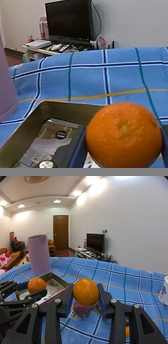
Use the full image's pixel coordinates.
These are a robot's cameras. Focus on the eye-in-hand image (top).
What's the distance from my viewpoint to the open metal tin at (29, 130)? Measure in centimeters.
Approx. 25.7 cm

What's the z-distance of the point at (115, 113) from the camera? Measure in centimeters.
Approx. 10.2 cm

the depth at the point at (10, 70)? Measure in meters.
Approx. 0.469 m

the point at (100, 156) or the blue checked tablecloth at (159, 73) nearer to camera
The point at (100, 156)

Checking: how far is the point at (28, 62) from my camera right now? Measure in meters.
Approx. 0.458 m

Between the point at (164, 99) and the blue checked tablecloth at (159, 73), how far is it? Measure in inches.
Approx. 3.1 in

